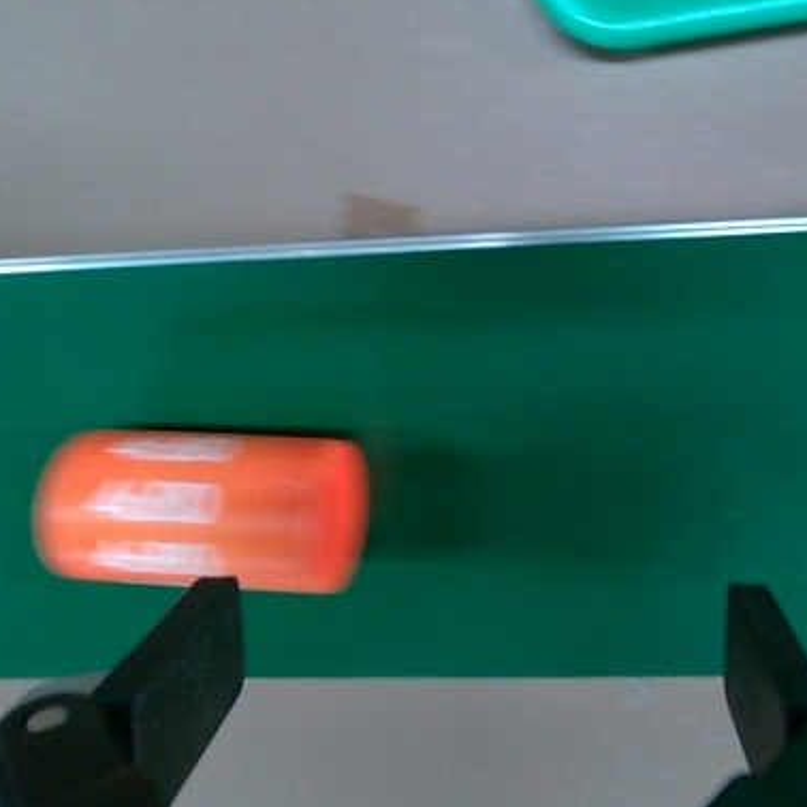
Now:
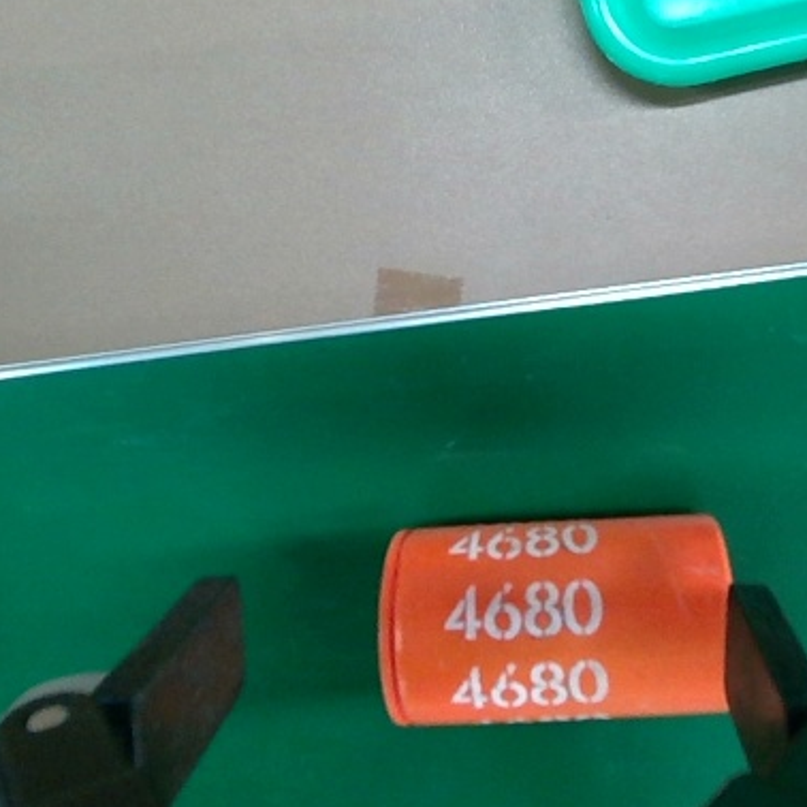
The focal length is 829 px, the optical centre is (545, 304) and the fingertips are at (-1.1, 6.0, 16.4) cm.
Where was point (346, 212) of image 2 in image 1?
[318, 141]
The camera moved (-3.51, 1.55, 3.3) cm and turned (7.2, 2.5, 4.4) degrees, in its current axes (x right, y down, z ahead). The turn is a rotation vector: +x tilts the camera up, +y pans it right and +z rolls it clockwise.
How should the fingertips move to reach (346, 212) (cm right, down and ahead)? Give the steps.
In image 1: (318, 141)
Lens distortion: small
Corrected for the turn = (318, 141) rotated by (-7.2, -2.5, -4.4) degrees = (275, 265)
Shift in x = 275 - 346 = -71 px
Pixels from centre = 275 - 545 = -270 px
Depth = (focal length * move right - pixels from centre * move ahead) / shift = (829 * (-3.51) - (-270) * 3.3) / (-71) = (-2909.79 - (-891)) / (-71) = -2018.79 / (-71) = 28.4 cm
Right of the camera = (x - centre x) * depth / focal length = (346 - 545) * 28.4 / 829 = -6.8 cm
Down from the camera = (y - centre y) * depth / focal length = (212 - 304) * 28.4 / 829 = -3.2 cm
Offset = (right, down, depth) - fingertips = (-6.8, -3.2, 28.4) - (-1.1, 6.0, 16.4) = (-5.7, -9.2, 12.0) cm
Between the fingers? no
